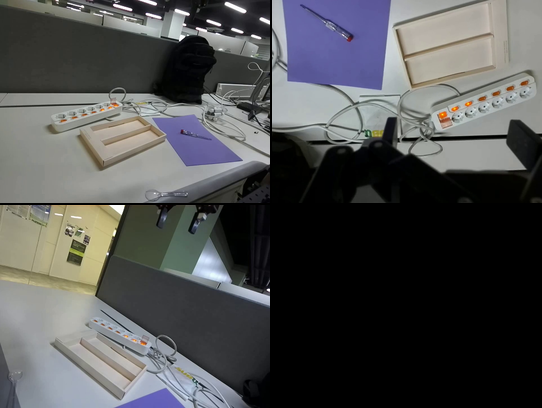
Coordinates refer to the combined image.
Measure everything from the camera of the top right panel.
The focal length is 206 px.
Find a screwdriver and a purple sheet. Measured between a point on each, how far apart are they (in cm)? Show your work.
Screwdriver: at (331, 25), depth: about 52.5 cm
Purple sheet: at (338, 63), depth: about 57.7 cm
Gap across the image: about 8.6 cm
Depth gap = 57.7 - 52.5 = 5.2 cm
Straight-line distance = sqrt(gap across the image^2 + depth gap^2) = sqrt(8.6^2 + 5.2^2) = 10.0 cm
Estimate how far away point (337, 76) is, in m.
0.596
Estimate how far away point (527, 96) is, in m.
0.613
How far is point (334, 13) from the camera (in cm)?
51.9
